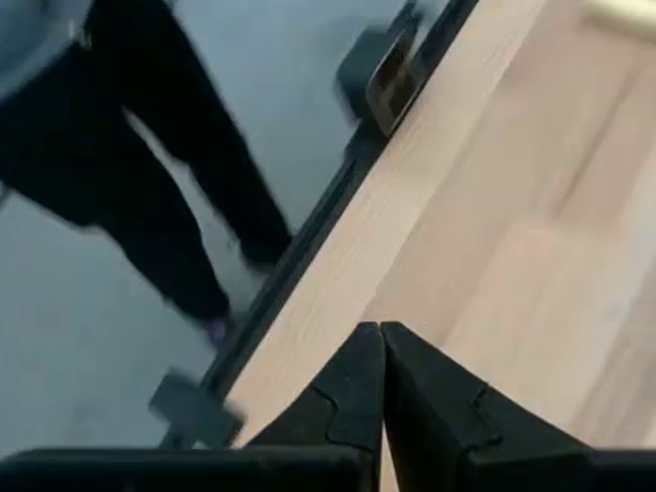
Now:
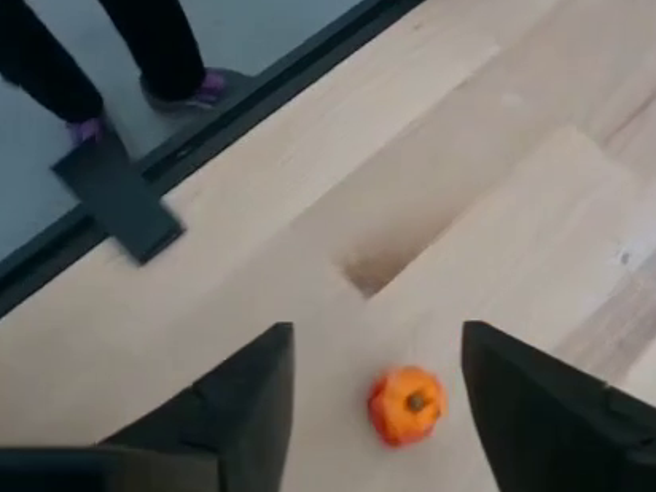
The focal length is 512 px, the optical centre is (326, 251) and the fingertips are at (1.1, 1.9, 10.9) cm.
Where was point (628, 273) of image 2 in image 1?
[616, 330]
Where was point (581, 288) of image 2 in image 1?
[578, 359]
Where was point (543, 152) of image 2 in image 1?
[505, 248]
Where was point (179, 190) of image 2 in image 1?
[234, 390]
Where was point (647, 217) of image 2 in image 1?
[618, 269]
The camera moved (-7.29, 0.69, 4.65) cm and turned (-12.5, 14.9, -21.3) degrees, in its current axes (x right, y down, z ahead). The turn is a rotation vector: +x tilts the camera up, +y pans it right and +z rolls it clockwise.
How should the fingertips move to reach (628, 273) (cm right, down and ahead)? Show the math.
Match in image 1: (616, 330)
Lens distortion: small
Without the rotation = (616, 330) rotated by (12.5, -14.9, 21.3) degrees = (435, 283)
Disparity in x = 435 - 628 = -193 px
Pixels from centre = 435 - 326 = 109 px
Depth = (focal length × move right - pixels from centre × move ahead) / disparity = (512 × (-7.29) - 109 × 4.65) / (-193) = (-3732.48 - 506.85) / (-193) = -4239.33 / (-193) = 22.0 cm
Right of the camera = (x - centre x) × depth / focal length = (628 - 326) × 22.0 / 512 = 13.0 cm
Down from the camera = (y - centre y) × depth / focal length = (273 - 251) × 22.0 / 512 = 0.9 cm
Offset = (right, down, depth) - fingertips = (13.0, 0.9, 22.0) - (1.1, 1.9, 10.9) = (11.9, -1.0, 11.1) cm
Is that point where the fingertips would close? no
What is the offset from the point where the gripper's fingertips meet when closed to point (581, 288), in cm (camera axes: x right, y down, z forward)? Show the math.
Match in image 1: (578, 359)
Lens distortion: small
Without the rotation = (578, 359) rotated by (12.5, -14.9, 21.3) degrees = (396, 295)
Disparity in x = 396 - 581 = -185 px
Pixels from centre = 396 - 326 = 70 px
Depth = (focal length × move right - pixels from centre × move ahead) / disparity = (512 × (-7.29) - 70 × 4.65) / (-185) = (-3732.48 - 325.5) / (-185) = -4057.98 / (-185) = 21.9 cm
Right of the camera = (x - centre x) × depth / focal length = (581 - 326) × 21.9 / 512 = 10.9 cm
Down from the camera = (y - centre y) × depth / focal length = (288 - 251) × 21.9 / 512 = 1.6 cm
Offset = (right, down, depth) - fingertips = (10.9, 1.6, 21.9) - (1.1, 1.9, 10.9) = (9.8, -0.3, 11.0) cm
Is that point where the fingertips would close? no
